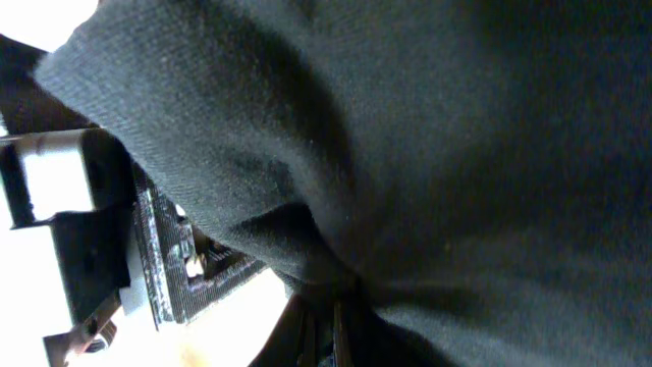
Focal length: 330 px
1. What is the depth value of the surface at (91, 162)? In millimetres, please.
78 mm
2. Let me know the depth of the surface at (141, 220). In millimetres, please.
96 mm
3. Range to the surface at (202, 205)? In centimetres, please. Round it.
8 cm
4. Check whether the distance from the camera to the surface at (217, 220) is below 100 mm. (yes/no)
Yes
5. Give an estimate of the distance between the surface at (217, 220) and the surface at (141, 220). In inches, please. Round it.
1 in
